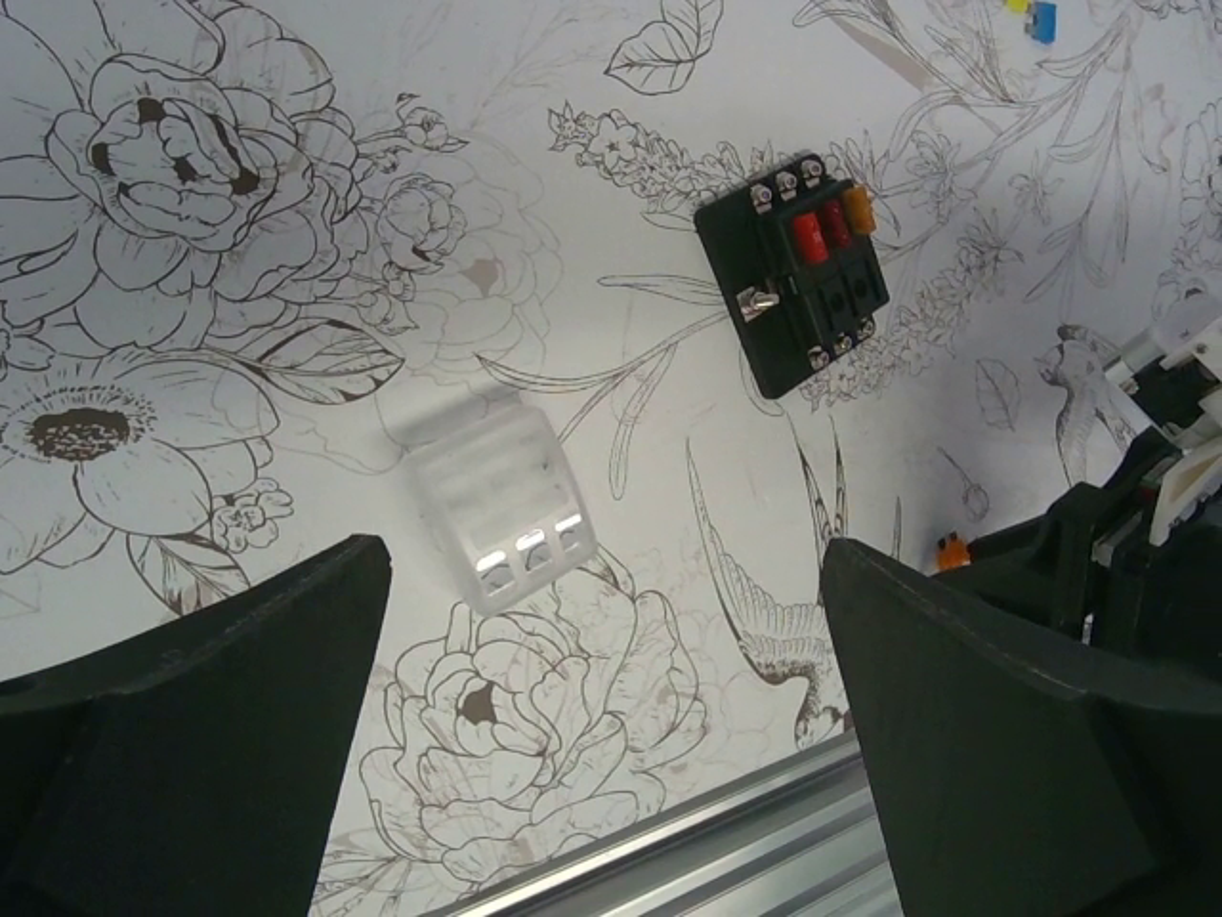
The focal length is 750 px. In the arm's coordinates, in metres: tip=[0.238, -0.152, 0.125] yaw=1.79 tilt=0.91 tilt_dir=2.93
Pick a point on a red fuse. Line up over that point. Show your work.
Red fuse: at (808, 237)
Where the gripper would land: (441, 495)
Offset right in the picture ≈ 0.143 m
Offset up in the picture ≈ 0.093 m
Picture right, in the arm's axes = (cos(yaw), sin(yaw)) = (cos(1.79), sin(1.79)) = (-0.217, 0.976)
Picture up, in the arm's axes = (-sin(yaw), cos(yaw)) = (-0.976, -0.217)
Move = offset right × picture right + offset up × picture up = 0.143 × (-0.217, 0.976) + 0.093 × (-0.976, -0.217) = (-0.122, 0.119) m
New position = tip + move = (0.238, -0.152) + (-0.122, 0.119) = (0.116, -0.033) m
Length of the move = √((-0.122)² + 0.119²) = 0.170 m
Already lined up (within 0.02 m)? 0.170 ≥ 0.02, so no
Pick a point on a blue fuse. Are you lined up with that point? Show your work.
Blue fuse: at (1037, 33)
Where the gripper would land: (441, 495)
Offset right in the picture ≈ 0.321 m
Offset up in the picture ≈ 0.222 m
Picture right, in the arm's axes = (cos(yaw), sin(yaw)) = (cos(1.79), sin(1.79)) = (-0.217, 0.976)
Picture up, in the arm's axes = (-sin(yaw), cos(yaw)) = (-0.976, -0.217)
Move = offset right × picture right + offset up × picture up = 0.321 × (-0.217, 0.976) + 0.222 × (-0.976, -0.217) = (-0.286, 0.265) m
New position = tip + move = (0.238, -0.152) + (-0.286, 0.265) = (-0.048, 0.113) m
Length of the move = √((-0.286)² + 0.265²) = 0.390 m
Lined up (within 0.02 m)? 0.390 ≥ 0.02, so no
